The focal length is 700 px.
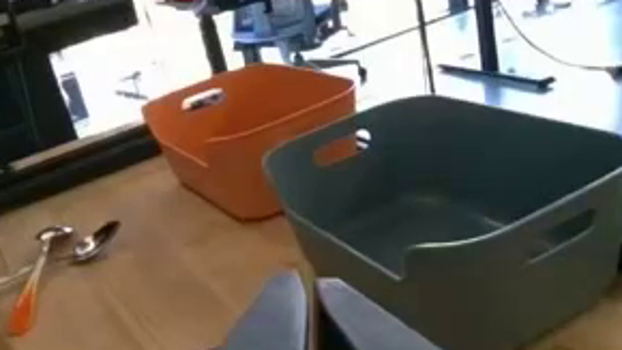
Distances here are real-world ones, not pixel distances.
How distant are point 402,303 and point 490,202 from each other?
0.146 meters

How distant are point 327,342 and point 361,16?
381.6 centimetres

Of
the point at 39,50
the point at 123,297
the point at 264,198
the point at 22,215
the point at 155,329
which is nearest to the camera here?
the point at 155,329

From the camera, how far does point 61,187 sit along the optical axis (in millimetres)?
731

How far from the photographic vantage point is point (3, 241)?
0.636m

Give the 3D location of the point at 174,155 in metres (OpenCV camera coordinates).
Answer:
(-0.127, -0.018, 0.636)

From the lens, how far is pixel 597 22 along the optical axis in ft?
12.885

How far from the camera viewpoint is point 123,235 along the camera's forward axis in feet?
1.933

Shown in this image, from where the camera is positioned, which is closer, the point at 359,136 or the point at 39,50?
the point at 359,136

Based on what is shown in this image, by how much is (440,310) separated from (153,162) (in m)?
0.485

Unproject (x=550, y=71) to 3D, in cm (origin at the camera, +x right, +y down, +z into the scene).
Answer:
(111.6, -48.4, 337.7)

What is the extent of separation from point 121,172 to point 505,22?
12.238 feet

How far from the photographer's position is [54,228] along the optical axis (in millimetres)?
626

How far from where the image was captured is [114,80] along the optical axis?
11.671ft

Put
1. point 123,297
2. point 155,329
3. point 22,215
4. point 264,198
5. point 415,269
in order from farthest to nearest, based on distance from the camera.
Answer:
point 22,215 > point 264,198 > point 123,297 > point 155,329 > point 415,269

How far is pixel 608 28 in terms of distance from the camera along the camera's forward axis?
3.808 meters

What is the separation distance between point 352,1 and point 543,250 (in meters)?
3.540

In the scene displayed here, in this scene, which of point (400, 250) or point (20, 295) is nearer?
point (400, 250)

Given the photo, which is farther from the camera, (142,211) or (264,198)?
(142,211)

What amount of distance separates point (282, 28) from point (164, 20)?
595 millimetres

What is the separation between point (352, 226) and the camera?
502 millimetres

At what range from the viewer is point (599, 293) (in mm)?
376

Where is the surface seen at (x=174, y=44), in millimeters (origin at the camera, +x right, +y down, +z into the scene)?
(-722, -687, 3627)
